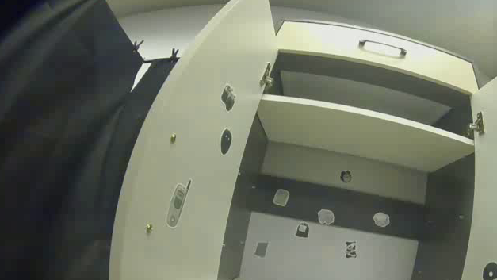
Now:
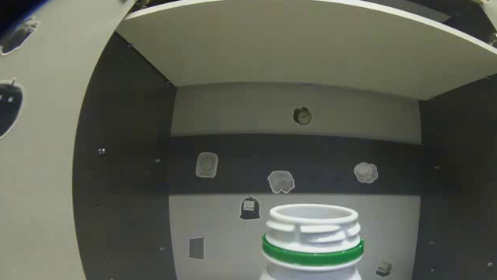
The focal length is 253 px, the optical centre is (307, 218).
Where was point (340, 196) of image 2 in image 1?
[362, 232]
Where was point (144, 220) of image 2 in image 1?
[239, 220]
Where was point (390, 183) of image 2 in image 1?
[396, 229]
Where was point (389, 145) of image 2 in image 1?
[399, 203]
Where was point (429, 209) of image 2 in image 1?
[423, 250]
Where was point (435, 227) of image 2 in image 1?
[423, 260]
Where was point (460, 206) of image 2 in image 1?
[438, 245]
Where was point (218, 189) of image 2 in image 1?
[284, 214]
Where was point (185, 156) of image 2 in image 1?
[267, 189]
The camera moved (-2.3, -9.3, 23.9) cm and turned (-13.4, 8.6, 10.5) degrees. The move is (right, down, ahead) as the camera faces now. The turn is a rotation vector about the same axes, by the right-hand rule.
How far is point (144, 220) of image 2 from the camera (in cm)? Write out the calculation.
Match in image 1: (239, 220)
Lens distortion: too large to triangulate
Depth ≈ 31.4 cm
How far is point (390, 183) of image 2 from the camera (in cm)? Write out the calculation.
Match in image 1: (396, 229)
Lens distortion: too large to triangulate
Depth ≈ 47.5 cm
